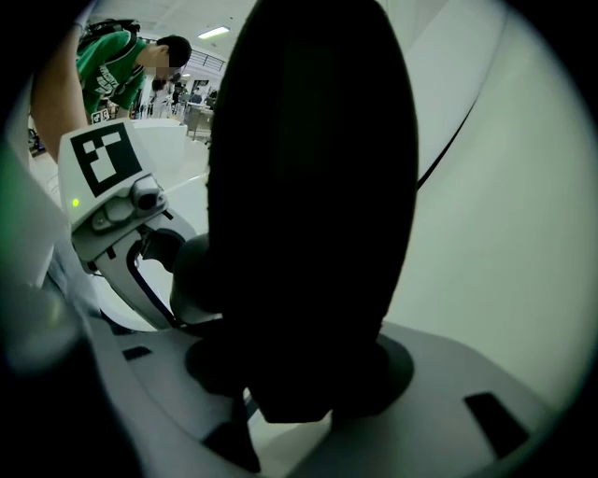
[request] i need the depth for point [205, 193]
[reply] 77.0 cm
